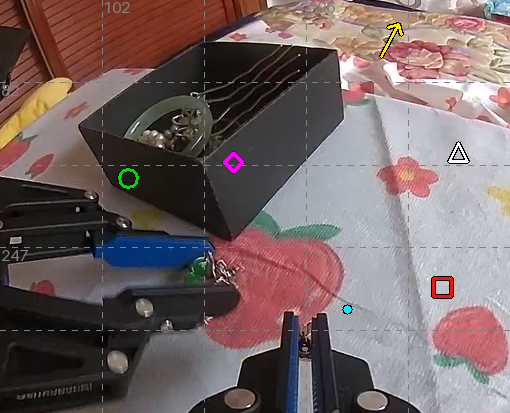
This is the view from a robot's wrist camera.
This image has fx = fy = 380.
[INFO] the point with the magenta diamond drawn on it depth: 0.181m
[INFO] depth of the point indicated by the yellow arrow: 1.093m
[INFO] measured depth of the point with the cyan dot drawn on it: 0.160m
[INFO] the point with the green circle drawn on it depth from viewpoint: 0.235m
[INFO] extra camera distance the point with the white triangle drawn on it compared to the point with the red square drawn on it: 0.061m
